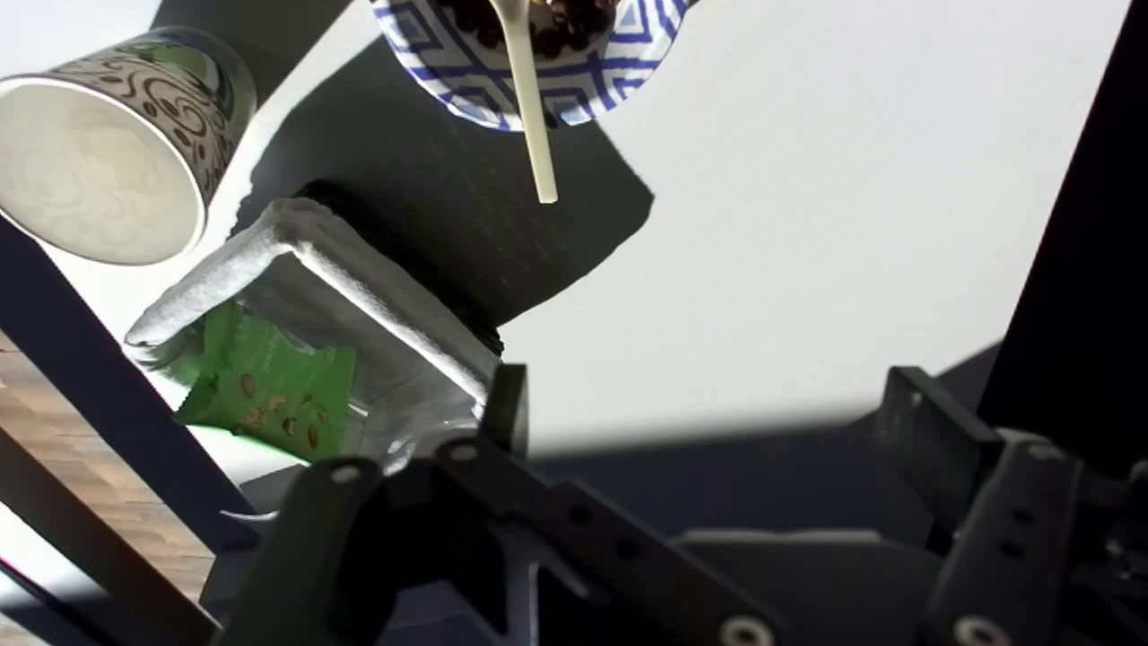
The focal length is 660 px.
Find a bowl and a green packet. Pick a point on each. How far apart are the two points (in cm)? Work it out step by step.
Bowl: at (587, 79), depth ≈ 33.5 cm
Green packet: at (269, 393), depth ≈ 40.1 cm
Difference across the image ≈ 25.5 cm
Depth difference = 40.1 − 33.5 = 6.6 cm
Straight-line distance = √(difference across the image² + depth difference²) = √(25.5² + 6.6²) = 26.3 cm
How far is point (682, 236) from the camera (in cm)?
42.8
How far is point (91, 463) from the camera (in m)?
1.890
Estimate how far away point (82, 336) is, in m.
0.911
